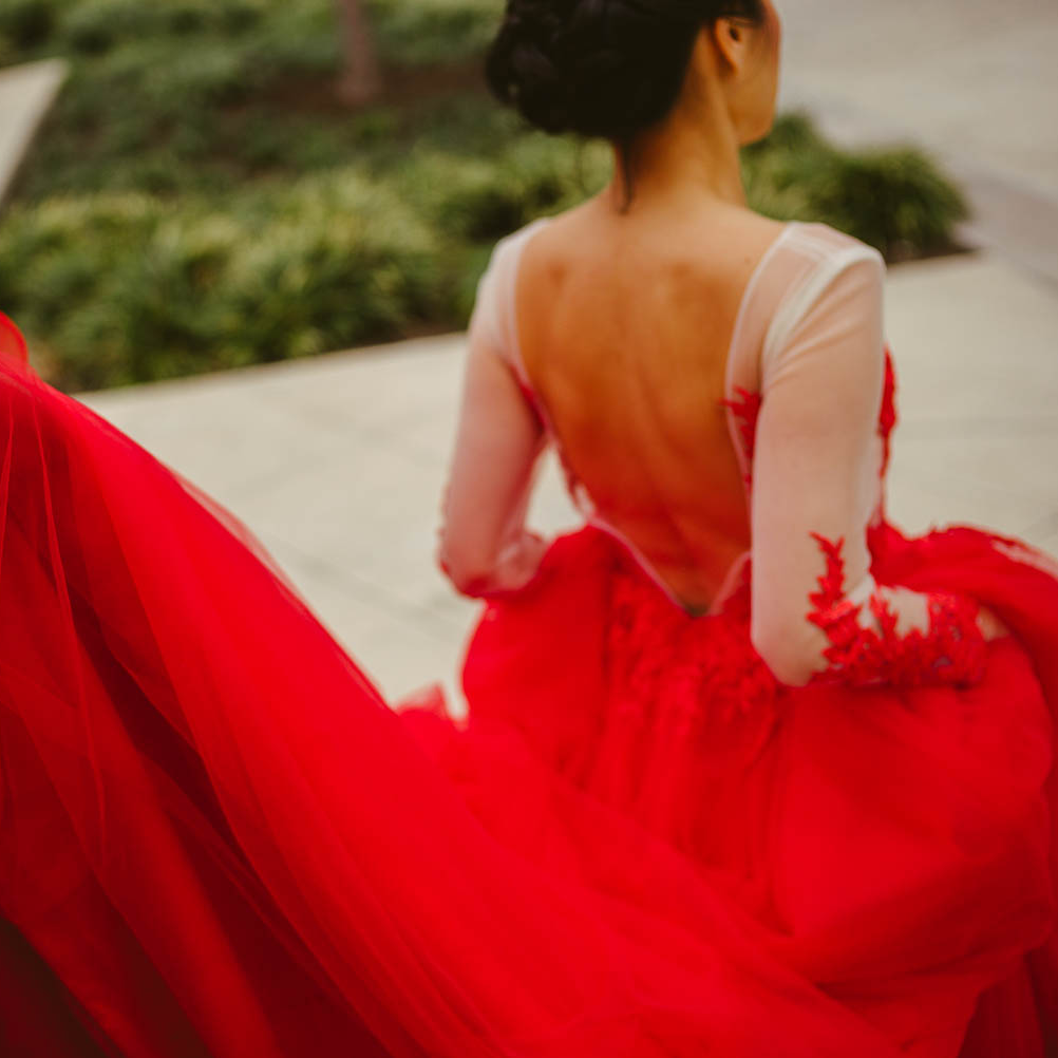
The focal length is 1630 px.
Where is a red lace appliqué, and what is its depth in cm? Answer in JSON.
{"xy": [885, 640], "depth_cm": 142.8}
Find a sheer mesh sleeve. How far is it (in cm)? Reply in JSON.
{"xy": [837, 504], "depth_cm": 139.5}
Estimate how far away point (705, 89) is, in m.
1.426
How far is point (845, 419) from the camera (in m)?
1.384
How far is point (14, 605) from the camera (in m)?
1.269
